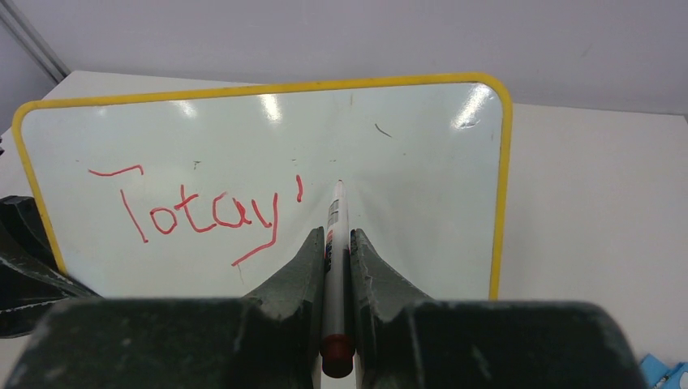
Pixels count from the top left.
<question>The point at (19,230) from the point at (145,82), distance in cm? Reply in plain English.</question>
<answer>~50 centimetres</answer>
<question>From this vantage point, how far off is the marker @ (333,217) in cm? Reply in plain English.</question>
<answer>It's roughly 17 centimetres from the lens.</answer>
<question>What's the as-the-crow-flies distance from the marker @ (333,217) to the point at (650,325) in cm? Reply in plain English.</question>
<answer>The distance is about 38 centimetres.</answer>
